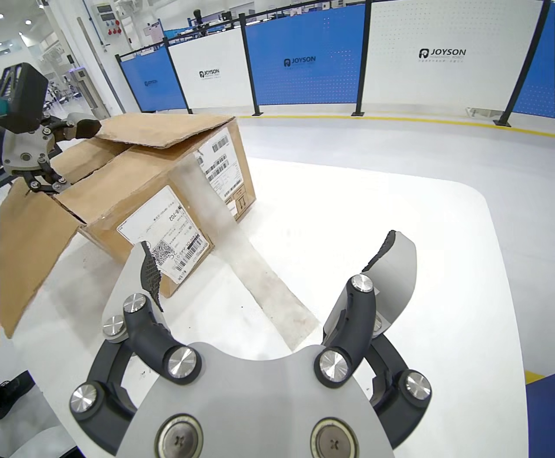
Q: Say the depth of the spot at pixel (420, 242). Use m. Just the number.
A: 0.304
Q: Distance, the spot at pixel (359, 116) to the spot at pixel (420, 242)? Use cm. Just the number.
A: 267.1
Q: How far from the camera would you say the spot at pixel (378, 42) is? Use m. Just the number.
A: 1.979
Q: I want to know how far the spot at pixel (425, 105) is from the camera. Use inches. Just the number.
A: 84.5
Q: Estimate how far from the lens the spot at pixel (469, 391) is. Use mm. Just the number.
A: 173
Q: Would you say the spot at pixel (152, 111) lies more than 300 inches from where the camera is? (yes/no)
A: no
